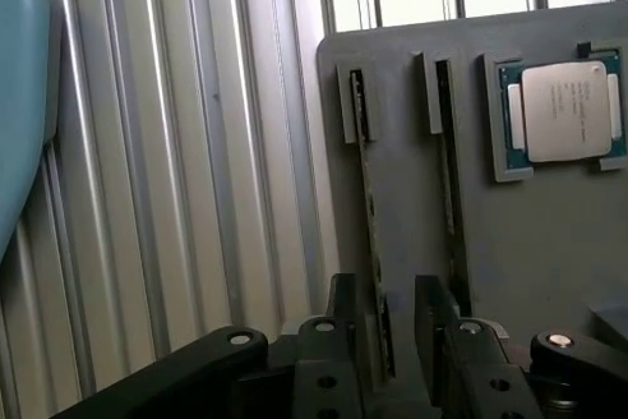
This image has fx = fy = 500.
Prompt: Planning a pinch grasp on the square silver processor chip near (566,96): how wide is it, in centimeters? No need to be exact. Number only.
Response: 4

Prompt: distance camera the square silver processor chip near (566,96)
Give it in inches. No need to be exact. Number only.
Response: 9

